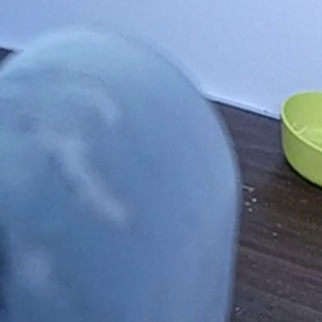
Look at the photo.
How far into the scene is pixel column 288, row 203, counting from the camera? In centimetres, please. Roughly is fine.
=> around 46 centimetres
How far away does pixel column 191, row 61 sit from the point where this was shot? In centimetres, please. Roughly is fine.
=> around 60 centimetres
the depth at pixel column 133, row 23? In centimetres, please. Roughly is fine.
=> around 60 centimetres
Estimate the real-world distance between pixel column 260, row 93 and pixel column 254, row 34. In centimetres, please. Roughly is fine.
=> around 7 centimetres
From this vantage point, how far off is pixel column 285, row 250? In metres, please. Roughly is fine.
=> around 0.41 metres
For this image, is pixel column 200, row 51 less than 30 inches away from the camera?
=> yes
